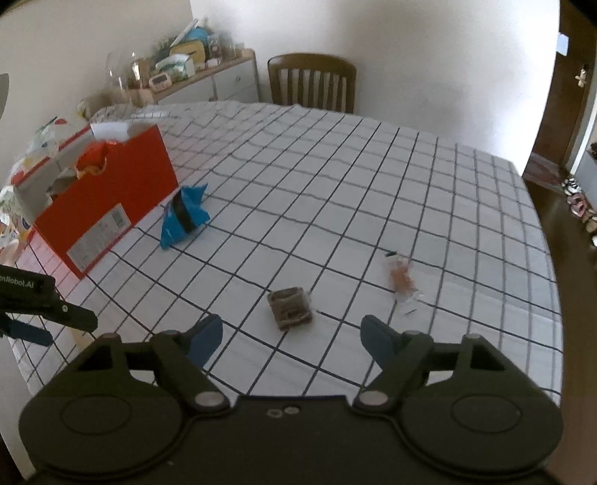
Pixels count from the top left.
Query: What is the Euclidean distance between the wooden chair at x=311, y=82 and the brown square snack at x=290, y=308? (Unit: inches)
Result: around 44.9 inches
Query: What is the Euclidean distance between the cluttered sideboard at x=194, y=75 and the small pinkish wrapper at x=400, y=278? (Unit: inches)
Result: around 42.0 inches
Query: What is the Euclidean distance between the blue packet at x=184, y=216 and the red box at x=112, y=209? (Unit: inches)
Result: around 4.3 inches
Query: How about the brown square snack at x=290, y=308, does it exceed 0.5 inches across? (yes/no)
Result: yes
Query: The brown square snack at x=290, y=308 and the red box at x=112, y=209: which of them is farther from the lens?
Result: the red box
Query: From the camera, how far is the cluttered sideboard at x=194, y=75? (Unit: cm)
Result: around 86.9 centimeters
